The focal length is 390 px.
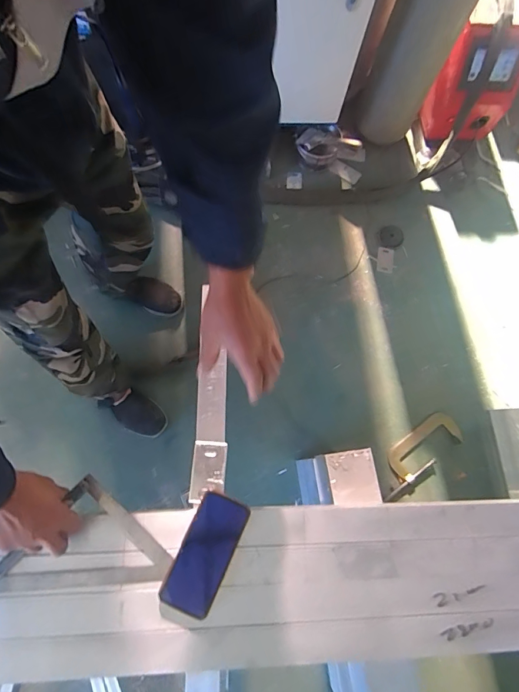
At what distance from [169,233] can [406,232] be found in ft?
2.536

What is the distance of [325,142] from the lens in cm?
129.0

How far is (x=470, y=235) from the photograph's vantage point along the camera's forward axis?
4.137 ft

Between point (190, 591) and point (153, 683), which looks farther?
point (153, 683)

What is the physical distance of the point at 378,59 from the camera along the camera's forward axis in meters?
1.202

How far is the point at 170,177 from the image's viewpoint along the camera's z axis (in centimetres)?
37.4

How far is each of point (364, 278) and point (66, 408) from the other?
97.0cm

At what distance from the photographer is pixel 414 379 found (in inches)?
44.85

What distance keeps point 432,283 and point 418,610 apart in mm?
925

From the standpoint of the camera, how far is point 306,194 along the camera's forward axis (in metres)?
1.300

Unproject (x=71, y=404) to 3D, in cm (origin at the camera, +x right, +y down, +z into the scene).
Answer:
(-53.8, 16.8, 110.7)

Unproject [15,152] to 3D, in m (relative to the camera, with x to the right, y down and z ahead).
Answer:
(-0.268, -0.212, 0.424)

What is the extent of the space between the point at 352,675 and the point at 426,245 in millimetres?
1167

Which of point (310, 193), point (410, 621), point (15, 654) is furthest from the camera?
point (310, 193)

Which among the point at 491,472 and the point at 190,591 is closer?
the point at 190,591

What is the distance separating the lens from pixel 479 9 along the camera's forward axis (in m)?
1.110

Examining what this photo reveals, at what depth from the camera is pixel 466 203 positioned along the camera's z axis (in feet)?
4.239

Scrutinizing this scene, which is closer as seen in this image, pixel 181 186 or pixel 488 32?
pixel 181 186

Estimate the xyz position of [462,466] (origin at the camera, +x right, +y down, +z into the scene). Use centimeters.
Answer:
(55.4, 32.9, 105.3)

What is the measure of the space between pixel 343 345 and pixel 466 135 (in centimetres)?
90.2

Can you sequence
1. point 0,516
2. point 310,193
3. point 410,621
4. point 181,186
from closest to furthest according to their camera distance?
1. point 181,186
2. point 0,516
3. point 410,621
4. point 310,193

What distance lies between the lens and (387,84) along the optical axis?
1.222 meters

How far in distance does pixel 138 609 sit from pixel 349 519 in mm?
325
